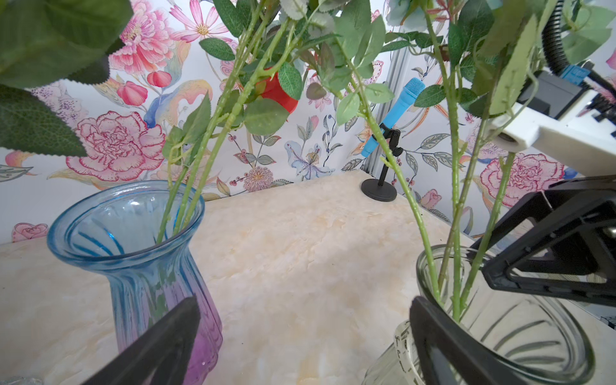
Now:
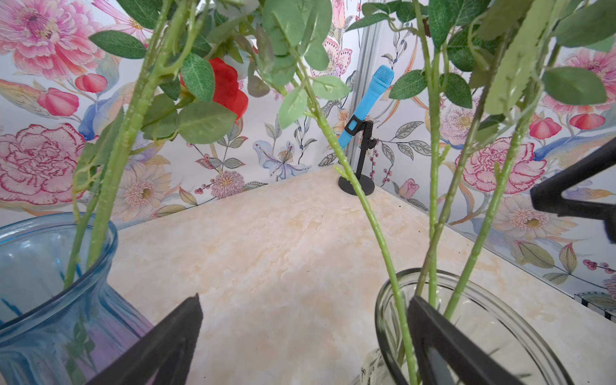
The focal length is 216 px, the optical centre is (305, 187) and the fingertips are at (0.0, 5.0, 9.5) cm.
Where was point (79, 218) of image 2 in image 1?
[171, 185]
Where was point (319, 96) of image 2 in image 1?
[370, 99]
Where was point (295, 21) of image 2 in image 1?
[351, 38]
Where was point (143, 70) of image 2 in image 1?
[234, 70]
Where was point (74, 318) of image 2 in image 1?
[156, 269]
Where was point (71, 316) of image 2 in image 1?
[154, 267]
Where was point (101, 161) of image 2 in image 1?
[190, 140]
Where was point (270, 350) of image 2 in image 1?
[300, 328]
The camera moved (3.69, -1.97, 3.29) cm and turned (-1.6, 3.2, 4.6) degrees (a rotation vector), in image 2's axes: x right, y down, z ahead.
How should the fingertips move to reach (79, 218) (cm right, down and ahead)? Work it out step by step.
Match in image 1: (171, 185)
Lens distortion: small
Without the rotation = (171, 185) rotated by (1.6, -3.2, -4.6) degrees = (154, 190)
Shift in x = 154 − 79 = 75 px
Pixels from centre = 154 − 305 = -151 px
Depth = (focal length × move right − pixels from centre × move ahead) ÷ shift = (216 × 3.69 − (-151) × 3.29) ÷ 75 = (797.04 − (-496.79)) ÷ 75 = 1293.83 ÷ 75 = 17.3 cm
Right of the camera ≈ -18.1 cm
Down from the camera ≈ 2.3 cm
From the fingertips = (right, down, depth) − fingertips = (-18.1, 2.3, 17.3) − (0.0, 5.0, 9.5) = (-18.1, -2.7, 7.8) cm
Between the fingers? no
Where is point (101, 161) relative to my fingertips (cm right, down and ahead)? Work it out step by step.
Match in image 1: (190, 140)
Lens distortion: small
Without the rotation = (190, 140) rotated by (1.6, -3.2, -4.6) degrees = (169, 142)
Shift in x = 169 − 101 = 68 px
Pixels from centre = 169 − 305 = -136 px
Depth = (focal length × move right − pixels from centre × move ahead) ÷ shift = (216 × 3.69 − (-136) × 3.29) ÷ 68 = (797.04 − (-447.44)) ÷ 68 = 1244.48 ÷ 68 = 18.3 cm
Right of the camera = (x − centre x) × depth ÷ focal length = (101 − 305) × 18.3 ÷ 216 = -17.3 cm
Down from the camera = (y − centre y) × depth ÷ focal length = (161 − 187) × 18.3 ÷ 216 = -2.2 cm
From the fingertips = (right, down, depth) − fingertips = (-17.3, -2.2, 18.3) − (0.0, 5.0, 9.5) = (-17.3, -7.2, 8.8) cm
Between the fingers? no
